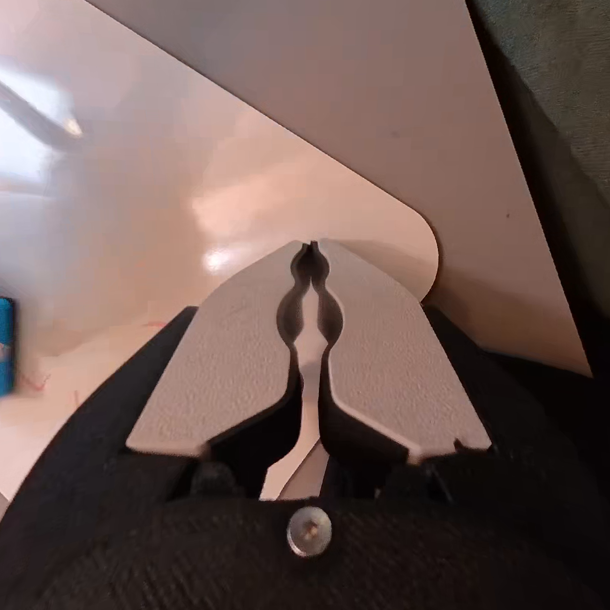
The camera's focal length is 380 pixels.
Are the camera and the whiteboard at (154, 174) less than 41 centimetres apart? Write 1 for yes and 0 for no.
1
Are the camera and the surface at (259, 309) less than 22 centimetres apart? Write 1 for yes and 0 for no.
1
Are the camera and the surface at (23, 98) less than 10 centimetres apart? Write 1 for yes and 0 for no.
0
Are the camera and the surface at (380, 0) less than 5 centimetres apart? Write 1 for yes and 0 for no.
0
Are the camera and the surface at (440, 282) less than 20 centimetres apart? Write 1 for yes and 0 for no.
1
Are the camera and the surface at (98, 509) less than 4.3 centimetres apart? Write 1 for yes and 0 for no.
0
